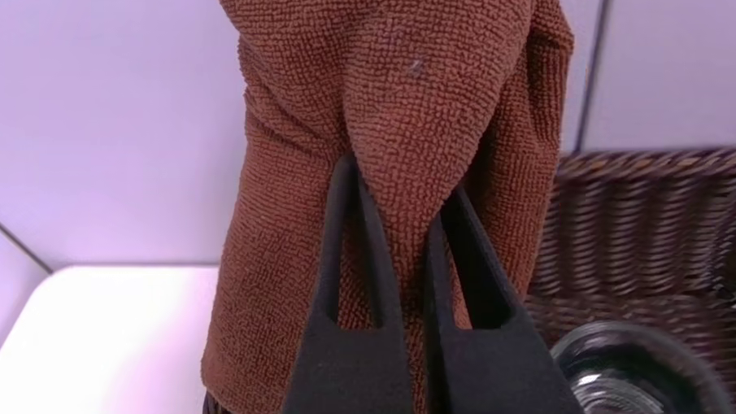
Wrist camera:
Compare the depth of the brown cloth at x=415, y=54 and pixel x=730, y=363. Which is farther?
It's pixel x=730, y=363.
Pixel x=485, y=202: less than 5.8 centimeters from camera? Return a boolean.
false
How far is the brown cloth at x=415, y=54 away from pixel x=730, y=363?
Estimated: 28.6 centimeters.
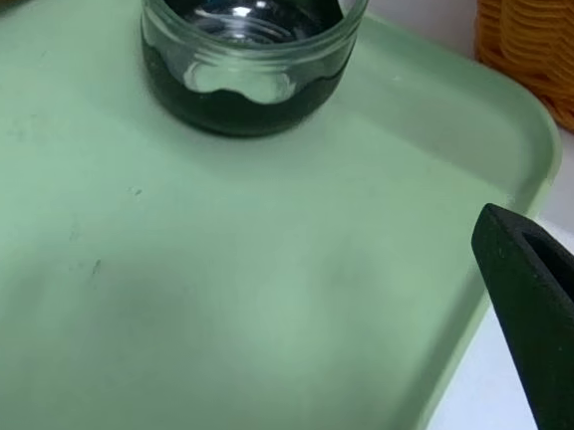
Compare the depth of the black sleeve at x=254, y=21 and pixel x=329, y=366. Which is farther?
It's the black sleeve at x=254, y=21.
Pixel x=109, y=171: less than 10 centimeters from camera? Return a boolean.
false
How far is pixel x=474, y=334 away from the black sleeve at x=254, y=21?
Estimated: 14.3 centimeters.
